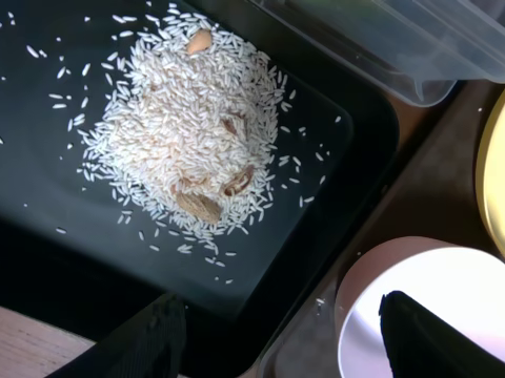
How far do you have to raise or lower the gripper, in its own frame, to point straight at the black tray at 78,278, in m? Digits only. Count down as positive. 0.066
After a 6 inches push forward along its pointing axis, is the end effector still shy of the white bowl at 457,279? no
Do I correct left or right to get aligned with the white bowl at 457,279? right
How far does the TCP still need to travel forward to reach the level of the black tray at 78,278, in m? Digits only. 0.089
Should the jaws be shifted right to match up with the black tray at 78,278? no
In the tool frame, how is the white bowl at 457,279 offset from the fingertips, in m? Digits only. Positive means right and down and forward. 0.116, 0.078, 0.103
